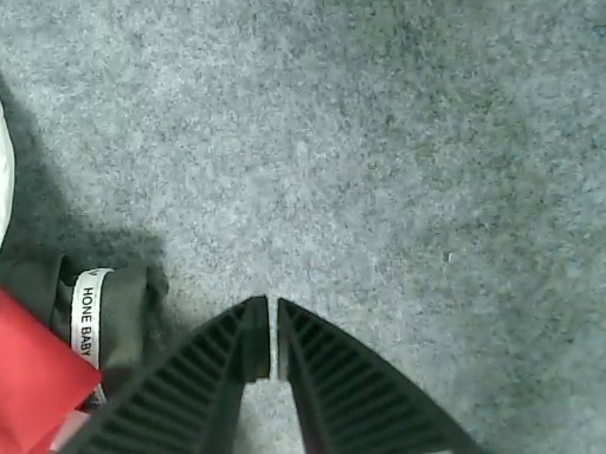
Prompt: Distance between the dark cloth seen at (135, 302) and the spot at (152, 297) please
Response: ~3.3 cm.

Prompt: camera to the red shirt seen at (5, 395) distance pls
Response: ~16.6 cm.

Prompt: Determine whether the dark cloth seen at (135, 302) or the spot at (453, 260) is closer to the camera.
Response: The dark cloth seen at (135, 302).

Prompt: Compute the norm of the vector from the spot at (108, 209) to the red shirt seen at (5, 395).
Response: ~7.4 cm.

